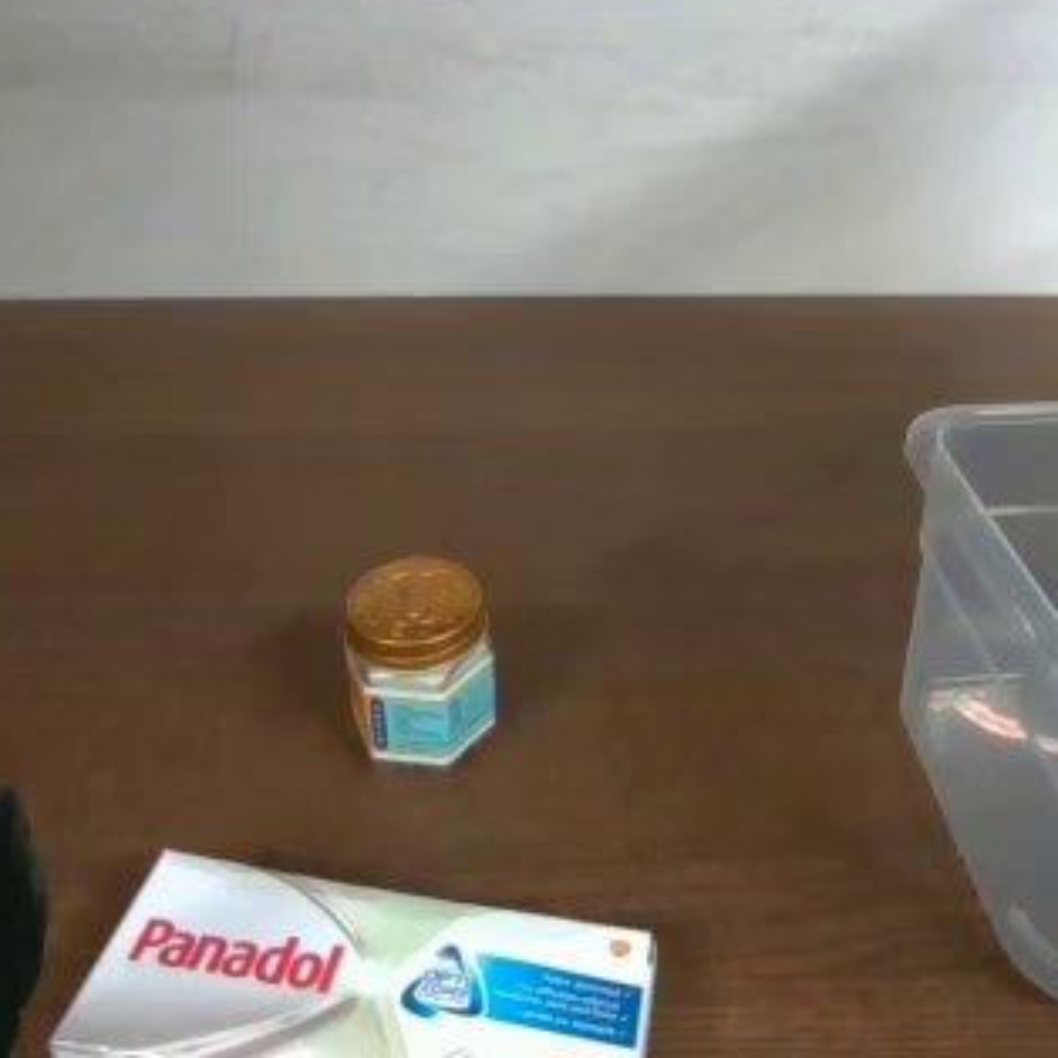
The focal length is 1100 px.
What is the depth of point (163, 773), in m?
0.321
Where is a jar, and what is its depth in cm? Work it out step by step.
Position in the image: (416, 604)
Opposite edges: (421, 557), (421, 763)
Apparent span = 763 - 557 = 206 px
Actual span ≈ 6.0 cm
Distance from the camera = focal length * actual span / apparent span = 1100 * 6.0 / 206 = 32.0 cm
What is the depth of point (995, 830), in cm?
29.0
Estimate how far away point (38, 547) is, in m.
0.417
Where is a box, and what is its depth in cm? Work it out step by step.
Position in the image: (264, 961)
Opposite edges: (102, 955), (655, 955)
Apparent span = 655 - 102 = 553 px
Actual span ≈ 12.2 cm
Distance from the camera = focal length * actual span / apparent span = 1100 * 12.2 / 553 = 24.3 cm
